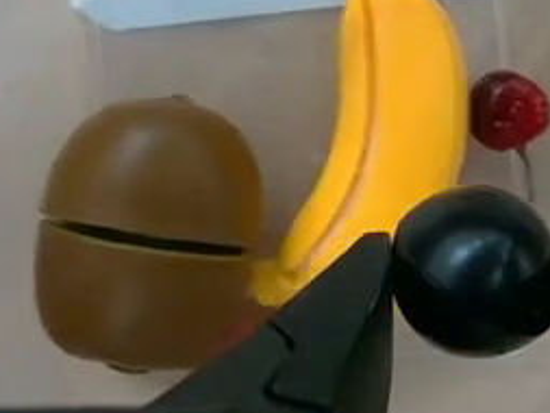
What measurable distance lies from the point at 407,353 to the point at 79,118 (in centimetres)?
11.9

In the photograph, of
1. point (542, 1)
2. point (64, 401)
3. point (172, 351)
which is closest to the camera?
point (172, 351)

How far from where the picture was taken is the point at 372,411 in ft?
0.276

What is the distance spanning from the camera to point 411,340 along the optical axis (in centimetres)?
21.8

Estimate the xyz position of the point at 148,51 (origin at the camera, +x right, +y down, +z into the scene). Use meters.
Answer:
(-0.035, -0.045, 0.212)

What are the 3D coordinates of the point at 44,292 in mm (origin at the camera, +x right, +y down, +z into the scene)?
(-51, 19, 178)

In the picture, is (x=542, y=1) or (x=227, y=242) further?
(x=542, y=1)

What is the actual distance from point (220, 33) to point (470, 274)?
0.452 feet

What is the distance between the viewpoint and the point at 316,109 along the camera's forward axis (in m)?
0.210

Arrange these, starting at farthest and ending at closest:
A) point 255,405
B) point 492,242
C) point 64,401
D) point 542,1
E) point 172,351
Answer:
point 64,401 > point 542,1 > point 172,351 > point 492,242 > point 255,405

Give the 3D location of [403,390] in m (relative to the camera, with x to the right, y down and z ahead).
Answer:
(0.040, 0.057, 0.219)

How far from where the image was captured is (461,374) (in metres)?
0.218

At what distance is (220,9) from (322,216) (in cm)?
7.2

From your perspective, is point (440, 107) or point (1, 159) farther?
point (1, 159)

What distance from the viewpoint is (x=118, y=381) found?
0.222 meters

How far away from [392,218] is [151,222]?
0.057 m

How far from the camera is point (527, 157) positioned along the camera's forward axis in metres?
0.209

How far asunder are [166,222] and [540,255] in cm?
9.8

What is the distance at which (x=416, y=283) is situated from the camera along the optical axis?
9.7 centimetres

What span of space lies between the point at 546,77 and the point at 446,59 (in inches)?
2.02

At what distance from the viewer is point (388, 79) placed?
173 mm

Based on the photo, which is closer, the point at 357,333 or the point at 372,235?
the point at 357,333

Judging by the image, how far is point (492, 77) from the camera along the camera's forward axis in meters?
0.192
